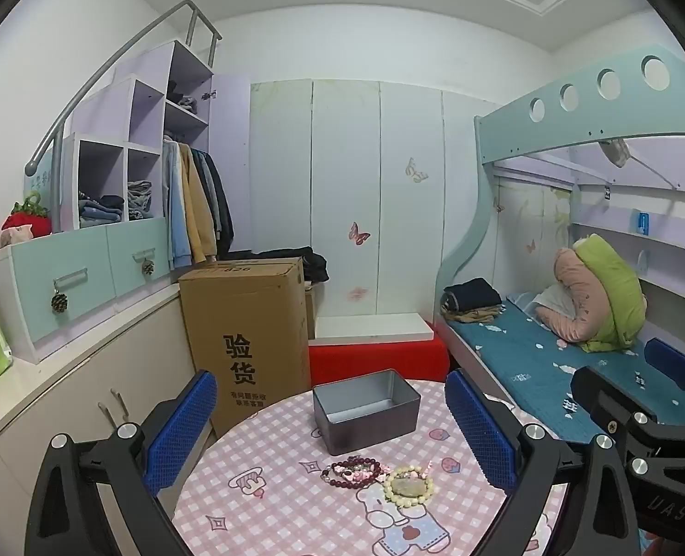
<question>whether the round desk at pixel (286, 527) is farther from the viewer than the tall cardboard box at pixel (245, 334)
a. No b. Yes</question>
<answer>a</answer>
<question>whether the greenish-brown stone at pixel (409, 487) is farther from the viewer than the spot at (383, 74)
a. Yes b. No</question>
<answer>b</answer>
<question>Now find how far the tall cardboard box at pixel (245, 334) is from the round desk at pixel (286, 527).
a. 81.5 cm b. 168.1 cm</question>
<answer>a</answer>
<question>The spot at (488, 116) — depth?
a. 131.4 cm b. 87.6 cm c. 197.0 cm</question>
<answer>a</answer>
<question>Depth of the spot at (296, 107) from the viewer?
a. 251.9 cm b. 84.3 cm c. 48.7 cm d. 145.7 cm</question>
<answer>d</answer>
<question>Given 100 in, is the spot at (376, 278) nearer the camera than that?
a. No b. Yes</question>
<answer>b</answer>
